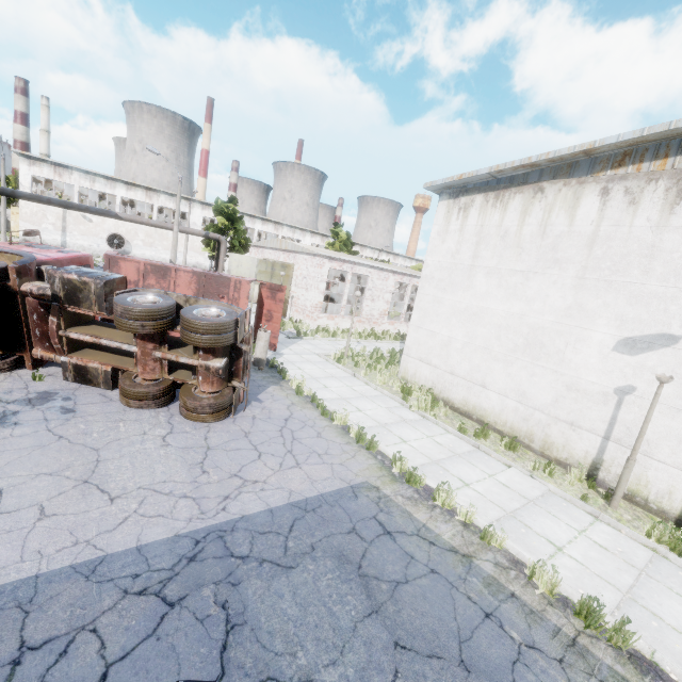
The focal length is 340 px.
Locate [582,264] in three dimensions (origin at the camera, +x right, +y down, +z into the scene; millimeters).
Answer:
(6719, -2121, 9492)

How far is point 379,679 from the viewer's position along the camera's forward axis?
3709 millimetres

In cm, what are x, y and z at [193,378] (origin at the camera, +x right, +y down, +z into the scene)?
(-378, 97, 873)

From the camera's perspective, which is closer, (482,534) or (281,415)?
(482,534)

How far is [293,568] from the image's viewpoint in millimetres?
4859

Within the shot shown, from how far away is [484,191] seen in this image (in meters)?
11.9

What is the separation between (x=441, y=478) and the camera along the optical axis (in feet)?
26.0

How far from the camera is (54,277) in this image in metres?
8.08

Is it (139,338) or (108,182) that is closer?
(139,338)

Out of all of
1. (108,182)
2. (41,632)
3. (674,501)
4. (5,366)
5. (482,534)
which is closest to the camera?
(41,632)

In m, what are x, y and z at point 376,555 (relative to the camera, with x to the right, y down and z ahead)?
(0.56, 3.38, 5.37)

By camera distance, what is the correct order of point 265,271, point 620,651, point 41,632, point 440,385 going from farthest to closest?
point 265,271, point 440,385, point 620,651, point 41,632

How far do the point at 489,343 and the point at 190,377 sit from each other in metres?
9.42

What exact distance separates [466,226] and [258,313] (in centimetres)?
945

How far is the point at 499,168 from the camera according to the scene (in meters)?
10.9

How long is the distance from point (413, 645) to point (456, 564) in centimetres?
169

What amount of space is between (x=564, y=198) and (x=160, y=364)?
12.1 meters

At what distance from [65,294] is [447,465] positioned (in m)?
10.2

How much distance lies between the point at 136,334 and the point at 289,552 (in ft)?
20.2

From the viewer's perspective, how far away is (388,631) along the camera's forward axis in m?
4.25

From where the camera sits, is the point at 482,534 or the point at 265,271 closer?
the point at 482,534

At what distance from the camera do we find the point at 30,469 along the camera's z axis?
18.9ft

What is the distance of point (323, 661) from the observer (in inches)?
149
